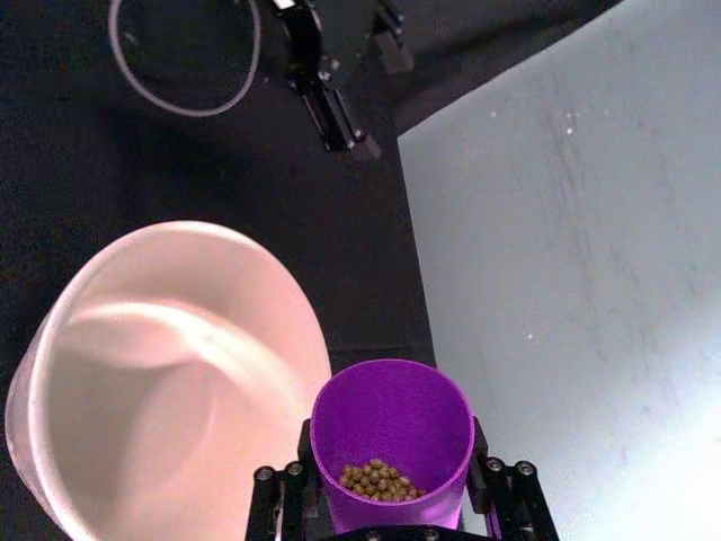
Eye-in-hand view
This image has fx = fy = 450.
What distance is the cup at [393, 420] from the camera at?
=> ~17.0 cm
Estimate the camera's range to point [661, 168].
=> ~65.7 cm
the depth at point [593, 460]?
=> ~66.1 cm
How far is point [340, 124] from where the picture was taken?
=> ~26.2 cm
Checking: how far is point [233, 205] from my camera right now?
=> ~30.9 cm
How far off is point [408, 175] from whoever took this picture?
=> ~90.4 cm
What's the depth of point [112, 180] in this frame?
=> ~23.5 cm
